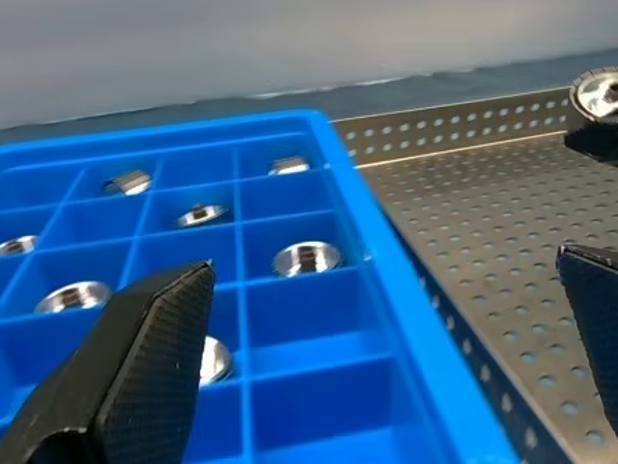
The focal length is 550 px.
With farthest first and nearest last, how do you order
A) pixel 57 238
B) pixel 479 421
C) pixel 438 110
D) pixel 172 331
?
pixel 438 110, pixel 57 238, pixel 479 421, pixel 172 331

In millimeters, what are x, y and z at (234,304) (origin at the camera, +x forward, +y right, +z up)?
(230, -31, -30)

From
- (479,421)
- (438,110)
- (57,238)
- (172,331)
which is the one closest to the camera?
(172,331)

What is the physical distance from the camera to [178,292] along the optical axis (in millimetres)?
88

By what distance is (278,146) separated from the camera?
37.3 cm

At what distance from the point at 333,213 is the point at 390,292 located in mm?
100

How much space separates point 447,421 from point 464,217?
0.803ft

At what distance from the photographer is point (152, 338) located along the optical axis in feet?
0.250

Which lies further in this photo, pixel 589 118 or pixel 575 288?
pixel 589 118

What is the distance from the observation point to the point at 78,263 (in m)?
0.267

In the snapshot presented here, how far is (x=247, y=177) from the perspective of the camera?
14.55 inches

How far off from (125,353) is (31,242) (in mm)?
263

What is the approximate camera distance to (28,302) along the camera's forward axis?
25.2cm

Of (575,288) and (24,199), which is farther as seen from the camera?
(24,199)

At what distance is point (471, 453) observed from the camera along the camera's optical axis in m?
0.137

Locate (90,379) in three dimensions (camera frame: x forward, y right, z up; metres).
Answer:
(0.068, -0.026, -0.018)

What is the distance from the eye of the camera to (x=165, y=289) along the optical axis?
0.086 metres

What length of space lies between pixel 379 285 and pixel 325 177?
121 millimetres

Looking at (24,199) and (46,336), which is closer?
(46,336)

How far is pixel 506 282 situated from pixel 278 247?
130 millimetres

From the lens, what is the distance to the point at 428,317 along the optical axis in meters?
0.184

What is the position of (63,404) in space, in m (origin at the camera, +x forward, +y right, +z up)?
(0.065, -0.028, -0.020)

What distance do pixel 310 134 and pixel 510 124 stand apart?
0.705 feet
